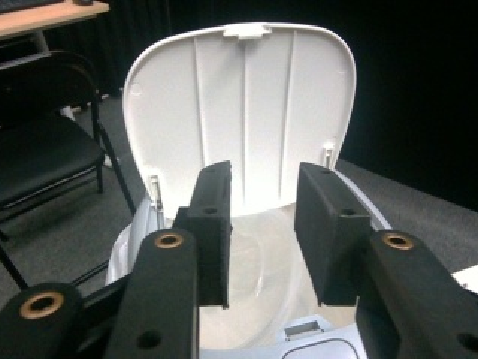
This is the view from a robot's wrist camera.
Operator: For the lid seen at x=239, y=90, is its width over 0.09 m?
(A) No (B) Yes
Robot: (B) Yes
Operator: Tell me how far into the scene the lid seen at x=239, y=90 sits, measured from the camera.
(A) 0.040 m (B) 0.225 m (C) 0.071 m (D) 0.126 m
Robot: (B) 0.225 m
